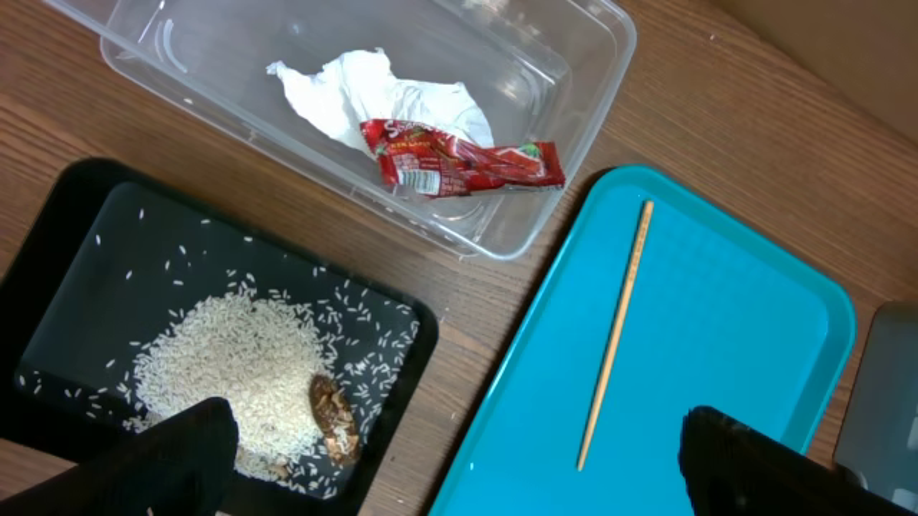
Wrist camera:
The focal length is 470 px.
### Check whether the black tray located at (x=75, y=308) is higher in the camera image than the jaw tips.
Yep.

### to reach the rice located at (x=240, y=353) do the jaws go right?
Nope.

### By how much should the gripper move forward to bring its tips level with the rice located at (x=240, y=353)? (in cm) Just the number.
20.9

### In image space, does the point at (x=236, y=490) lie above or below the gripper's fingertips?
Below.

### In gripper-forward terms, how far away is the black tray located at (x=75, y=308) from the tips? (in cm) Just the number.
20.6

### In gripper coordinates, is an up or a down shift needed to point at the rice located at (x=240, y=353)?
down

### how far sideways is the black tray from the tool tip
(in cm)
left 27.3

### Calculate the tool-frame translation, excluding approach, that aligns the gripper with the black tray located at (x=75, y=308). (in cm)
left 27.3; down 10.3

